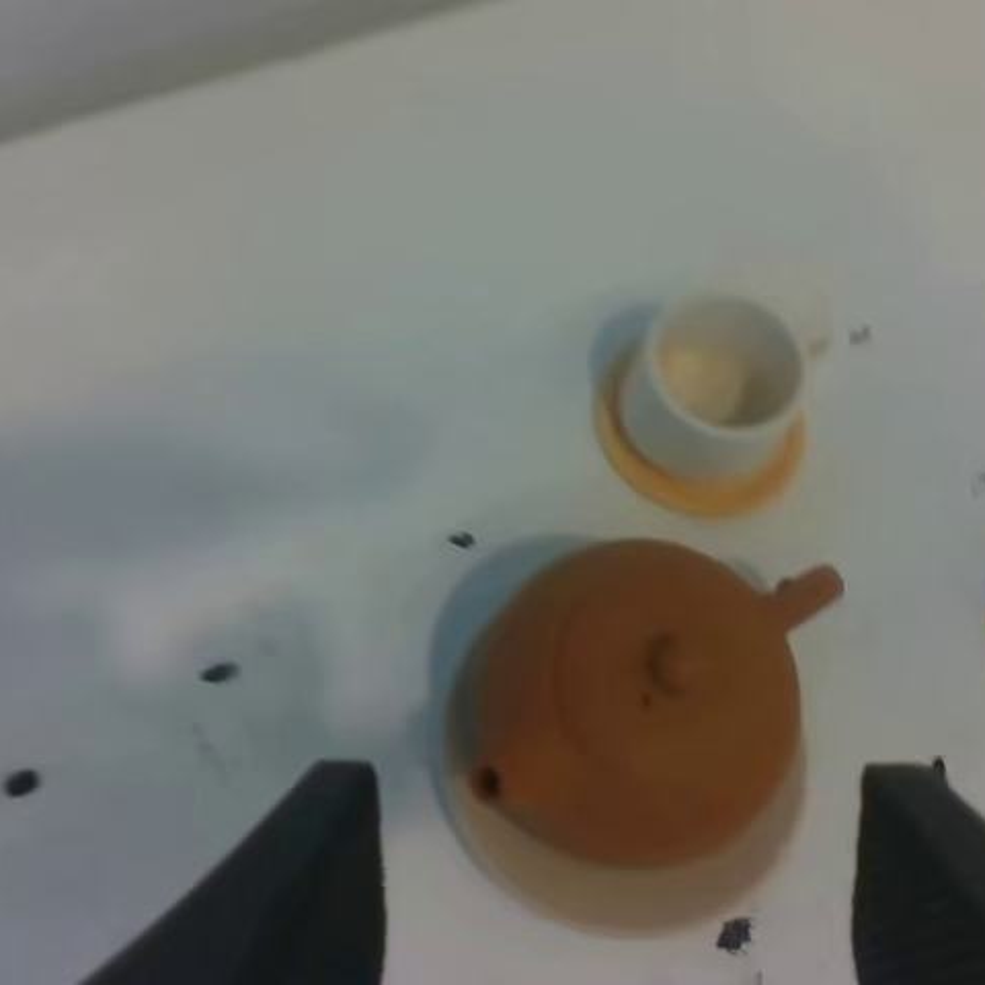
From the camera, how far is the teapot (m)? Round it. Leave out the unit.
Answer: 0.30
Left/right offset of the teapot with respect to the end effector (m)? Round it. Leave out the unit. Use signs: + is right.
Answer: 0.01
